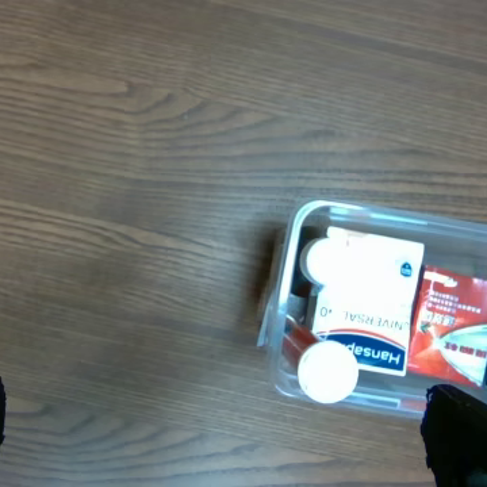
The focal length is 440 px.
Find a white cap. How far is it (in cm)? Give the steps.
Location: (326, 364)
Endpoints: (328, 341), (328, 402)
Apparent size = 402 - 341 = 61 px
Actual size ≈ 3.4 cm
Depth = focal length × actual size / apparent size = 440 × 3.4 / 61 = 24.5 cm
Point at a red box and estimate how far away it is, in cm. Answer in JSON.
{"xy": [459, 302], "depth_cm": 35.8}
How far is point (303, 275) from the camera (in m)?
0.30
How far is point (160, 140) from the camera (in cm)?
38.3
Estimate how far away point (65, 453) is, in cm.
36.7
